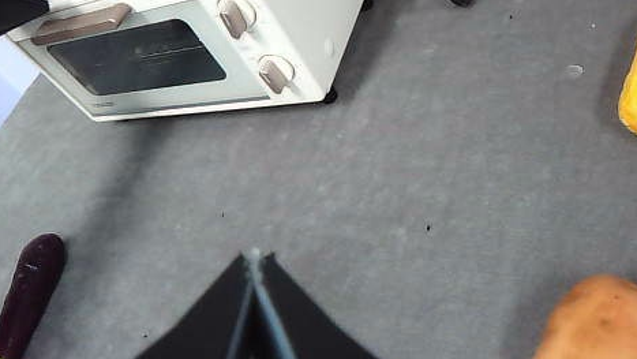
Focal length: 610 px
Taken left-right from the claw, the potato at (604,352) is located 18 cm right.
Depth-wise, along the approach, the potato at (604,352) lies in front of the fingers by 15 cm.
To point straight at the potato at (604,352), the robot's hand shifts in its camera picture down.
